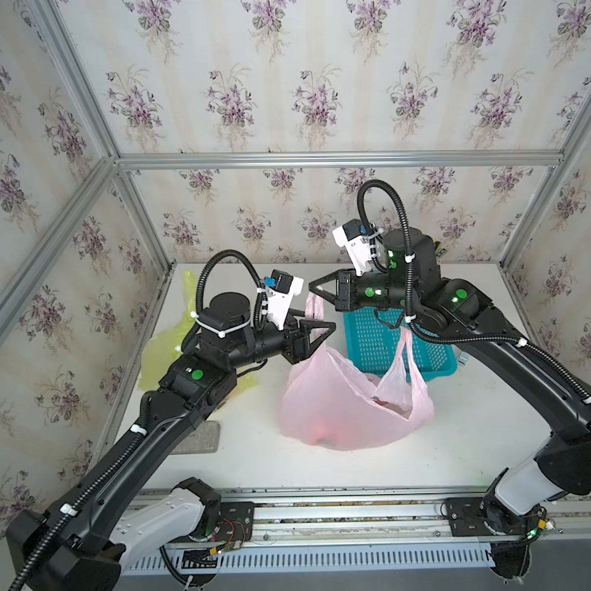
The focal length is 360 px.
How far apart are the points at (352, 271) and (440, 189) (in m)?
0.640
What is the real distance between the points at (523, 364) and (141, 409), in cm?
48.4
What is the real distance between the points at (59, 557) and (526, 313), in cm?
122.3
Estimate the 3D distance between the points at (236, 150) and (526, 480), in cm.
96.7
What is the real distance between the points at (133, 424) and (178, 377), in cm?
7.6
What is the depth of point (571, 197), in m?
0.972
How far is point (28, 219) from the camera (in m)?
0.701
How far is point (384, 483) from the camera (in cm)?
79.2
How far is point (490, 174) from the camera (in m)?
1.033
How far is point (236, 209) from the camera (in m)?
1.104
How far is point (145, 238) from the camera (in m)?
1.112
